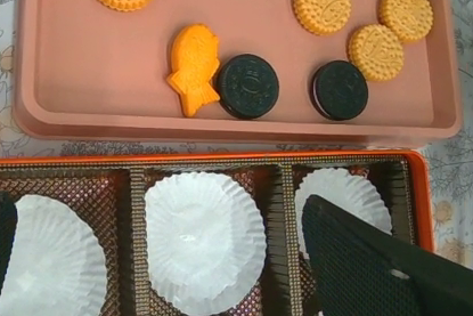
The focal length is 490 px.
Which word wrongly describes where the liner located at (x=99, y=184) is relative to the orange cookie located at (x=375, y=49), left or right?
right

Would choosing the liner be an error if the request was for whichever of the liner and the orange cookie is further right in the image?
yes

